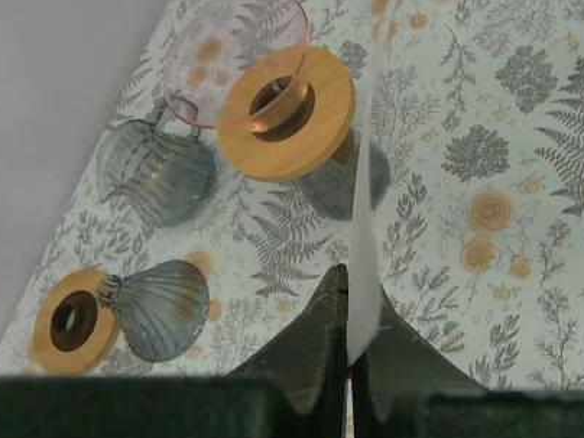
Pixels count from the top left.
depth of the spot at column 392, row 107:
23 inches
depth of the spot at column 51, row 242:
30 inches
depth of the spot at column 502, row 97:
20 inches
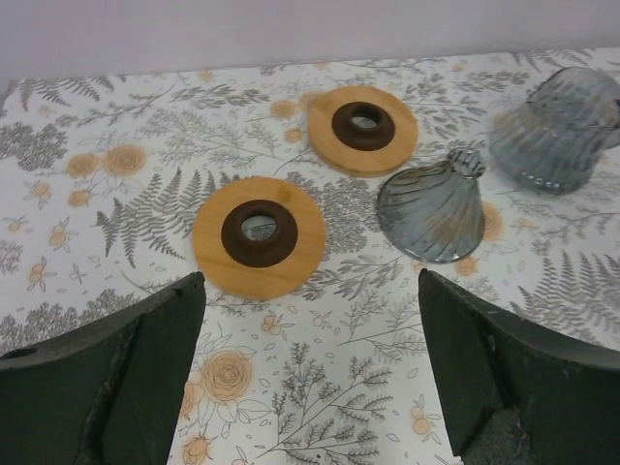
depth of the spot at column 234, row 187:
14 inches
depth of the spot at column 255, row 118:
17 inches
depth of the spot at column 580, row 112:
13 inches
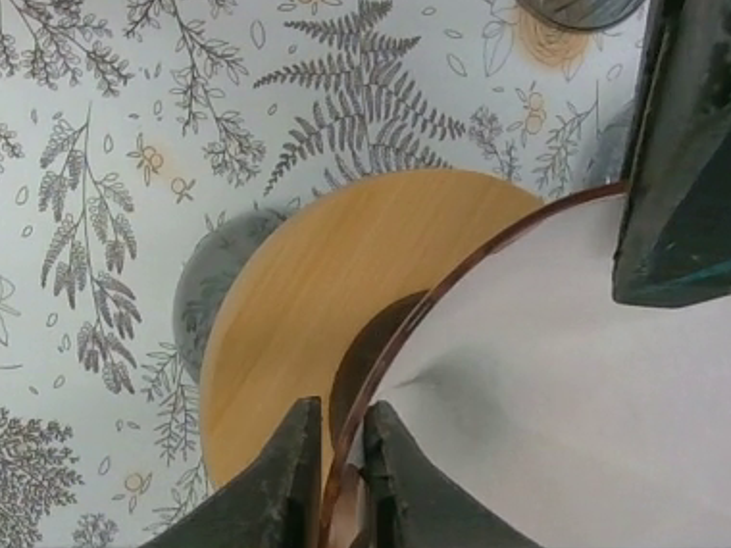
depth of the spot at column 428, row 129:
14 inches
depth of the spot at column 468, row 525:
3 inches
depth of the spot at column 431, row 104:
14 inches
